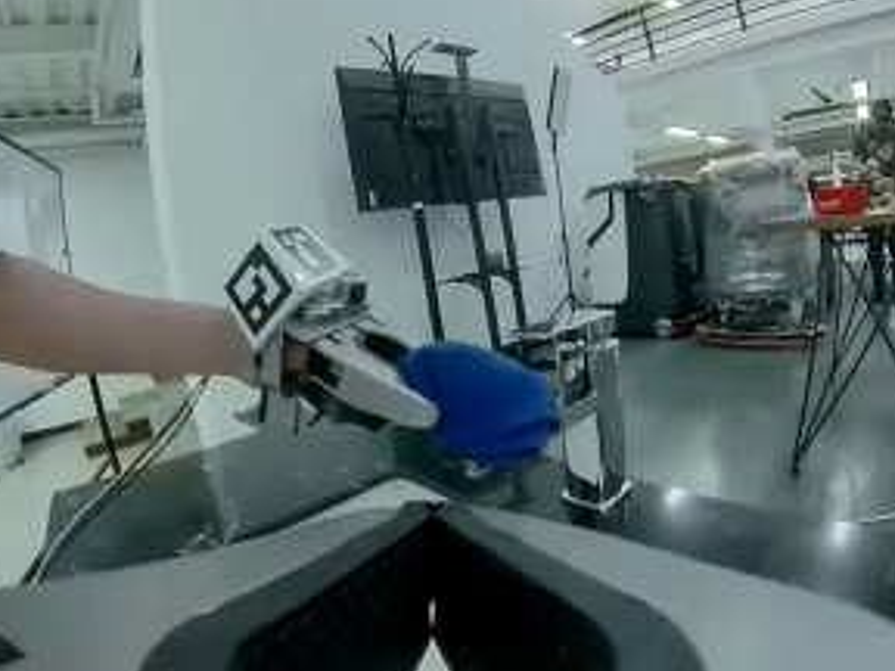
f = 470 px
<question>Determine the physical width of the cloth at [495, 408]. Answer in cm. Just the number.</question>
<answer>7.3</answer>
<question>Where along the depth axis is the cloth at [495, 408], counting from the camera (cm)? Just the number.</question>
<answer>29.3</answer>
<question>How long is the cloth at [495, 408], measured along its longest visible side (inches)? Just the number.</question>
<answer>4.5</answer>
